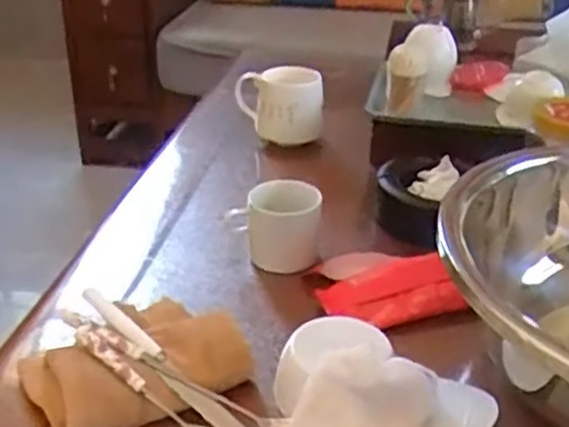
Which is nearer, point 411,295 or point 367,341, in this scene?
point 367,341

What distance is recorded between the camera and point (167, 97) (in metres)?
1.968

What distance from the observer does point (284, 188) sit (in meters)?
0.722

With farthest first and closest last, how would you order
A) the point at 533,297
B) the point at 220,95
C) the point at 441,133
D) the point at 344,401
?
the point at 220,95
the point at 441,133
the point at 533,297
the point at 344,401

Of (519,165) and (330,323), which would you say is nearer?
(330,323)

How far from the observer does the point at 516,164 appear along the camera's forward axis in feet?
2.195

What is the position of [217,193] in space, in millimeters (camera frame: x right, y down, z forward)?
(-82, -25, 920)

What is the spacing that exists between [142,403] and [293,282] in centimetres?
21.8

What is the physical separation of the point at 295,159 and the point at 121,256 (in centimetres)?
35.0

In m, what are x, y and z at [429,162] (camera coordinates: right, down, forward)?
(0.161, -0.057, 0.825)

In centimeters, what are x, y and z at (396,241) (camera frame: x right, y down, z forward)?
(13.1, 3.2, 86.6)

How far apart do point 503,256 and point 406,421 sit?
19.2 cm

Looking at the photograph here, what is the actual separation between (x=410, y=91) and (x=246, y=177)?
22.9 cm

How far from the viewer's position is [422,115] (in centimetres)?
91.7

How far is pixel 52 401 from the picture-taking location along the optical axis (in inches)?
20.76

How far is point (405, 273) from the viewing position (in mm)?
687

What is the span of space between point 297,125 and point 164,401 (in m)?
0.510

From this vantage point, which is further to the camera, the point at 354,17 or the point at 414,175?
the point at 354,17

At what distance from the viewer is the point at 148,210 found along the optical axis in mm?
1125

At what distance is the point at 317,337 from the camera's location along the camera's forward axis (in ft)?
1.832

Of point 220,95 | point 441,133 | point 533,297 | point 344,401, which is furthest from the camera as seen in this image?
point 220,95

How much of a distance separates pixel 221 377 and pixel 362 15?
5.407 feet

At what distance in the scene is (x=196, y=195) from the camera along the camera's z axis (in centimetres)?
85.6
